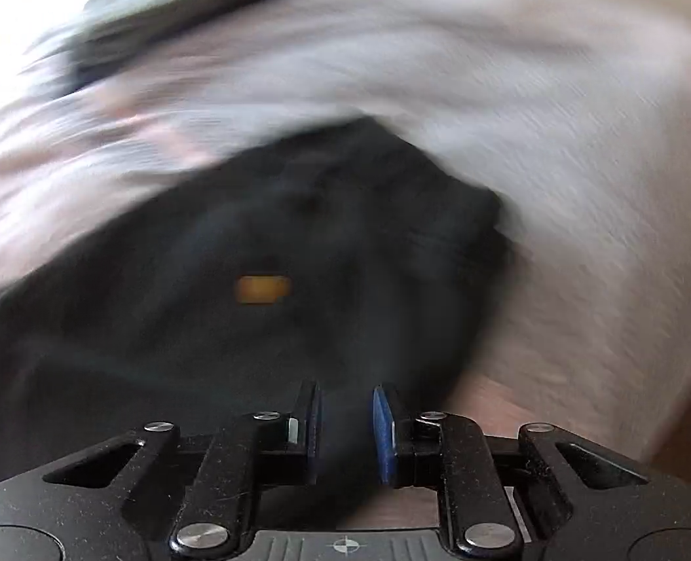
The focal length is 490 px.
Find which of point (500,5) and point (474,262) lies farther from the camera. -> Point (500,5)
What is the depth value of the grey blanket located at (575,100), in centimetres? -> 34.3 cm
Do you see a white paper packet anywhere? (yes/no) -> No
